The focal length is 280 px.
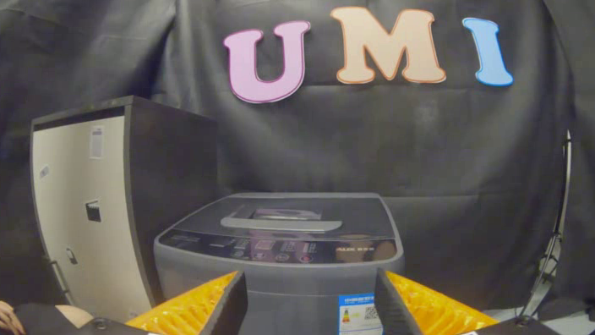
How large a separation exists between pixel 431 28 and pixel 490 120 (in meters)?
0.37

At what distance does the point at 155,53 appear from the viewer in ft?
2.68

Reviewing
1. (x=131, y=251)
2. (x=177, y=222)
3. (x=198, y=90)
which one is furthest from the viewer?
(x=198, y=90)

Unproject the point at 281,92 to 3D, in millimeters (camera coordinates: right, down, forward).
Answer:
(-52, -257, 803)

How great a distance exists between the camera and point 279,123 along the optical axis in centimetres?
82.7

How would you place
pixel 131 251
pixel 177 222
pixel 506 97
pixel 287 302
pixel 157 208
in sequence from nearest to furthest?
pixel 287 302
pixel 131 251
pixel 157 208
pixel 177 222
pixel 506 97

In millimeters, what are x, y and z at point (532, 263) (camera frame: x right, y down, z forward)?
(831, 403, 666)

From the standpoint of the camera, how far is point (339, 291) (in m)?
0.31

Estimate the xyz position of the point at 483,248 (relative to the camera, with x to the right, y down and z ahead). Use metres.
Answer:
(0.580, 0.296, 0.698)

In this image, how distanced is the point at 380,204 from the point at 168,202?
0.39m

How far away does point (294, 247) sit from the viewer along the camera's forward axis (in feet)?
1.22

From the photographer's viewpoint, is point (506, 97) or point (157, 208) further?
point (506, 97)

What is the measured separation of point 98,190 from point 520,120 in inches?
41.54

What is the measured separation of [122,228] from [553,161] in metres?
1.15

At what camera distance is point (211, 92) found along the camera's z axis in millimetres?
873

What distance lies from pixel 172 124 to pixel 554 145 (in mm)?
1075

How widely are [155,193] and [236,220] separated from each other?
0.15 metres

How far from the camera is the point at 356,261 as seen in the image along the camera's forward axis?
324 millimetres

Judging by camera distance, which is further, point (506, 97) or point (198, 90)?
point (198, 90)

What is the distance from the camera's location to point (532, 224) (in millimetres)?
658

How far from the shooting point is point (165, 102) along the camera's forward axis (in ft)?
2.86

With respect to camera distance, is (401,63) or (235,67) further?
(235,67)

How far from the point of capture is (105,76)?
2.212ft
